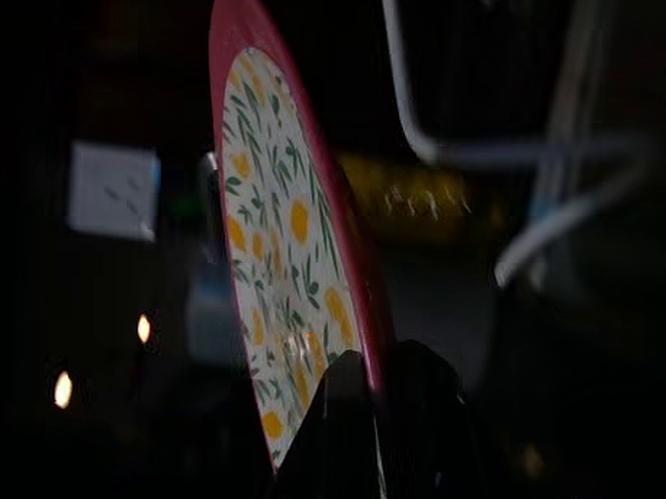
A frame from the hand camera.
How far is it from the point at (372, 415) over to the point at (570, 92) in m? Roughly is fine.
Just about 0.45 metres.

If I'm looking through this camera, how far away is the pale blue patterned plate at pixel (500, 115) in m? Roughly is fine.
I don't see the pale blue patterned plate anywhere in the frame.

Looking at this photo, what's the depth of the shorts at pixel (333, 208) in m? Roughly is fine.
I can't spot any shorts.

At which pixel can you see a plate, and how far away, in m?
(282, 242), 0.19 metres

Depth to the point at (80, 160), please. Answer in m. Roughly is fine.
Roughly 0.58 metres from the viewpoint.

